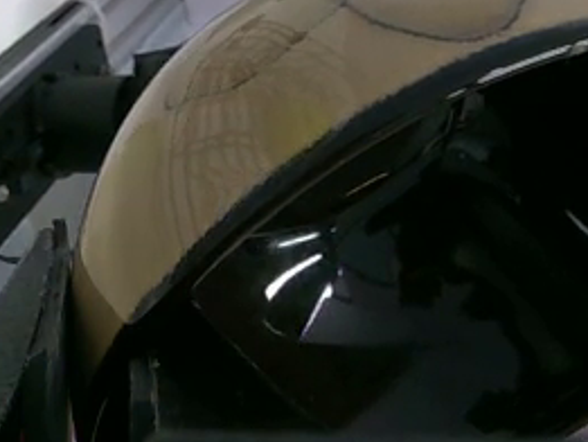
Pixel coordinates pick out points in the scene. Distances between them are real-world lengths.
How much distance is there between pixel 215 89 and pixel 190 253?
25 millimetres

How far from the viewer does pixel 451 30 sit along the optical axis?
9.9 cm

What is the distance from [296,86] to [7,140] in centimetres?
43.7

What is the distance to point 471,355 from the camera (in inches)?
7.07

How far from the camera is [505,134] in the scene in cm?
17.4

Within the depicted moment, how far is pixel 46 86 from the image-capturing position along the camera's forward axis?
1.754 ft

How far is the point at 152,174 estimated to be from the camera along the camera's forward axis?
10.6 cm

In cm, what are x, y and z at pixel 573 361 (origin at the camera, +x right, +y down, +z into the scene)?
(5.1, 2.6, 17.6)

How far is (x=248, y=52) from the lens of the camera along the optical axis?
0.111 m

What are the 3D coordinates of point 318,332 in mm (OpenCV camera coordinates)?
(4, 22, 179)

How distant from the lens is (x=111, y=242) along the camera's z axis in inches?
4.13

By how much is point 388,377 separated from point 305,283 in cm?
2.4

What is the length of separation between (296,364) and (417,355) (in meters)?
0.025

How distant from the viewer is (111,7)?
656mm

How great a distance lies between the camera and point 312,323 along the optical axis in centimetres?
17.8

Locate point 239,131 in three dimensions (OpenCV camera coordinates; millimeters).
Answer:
(-6, -10, 102)
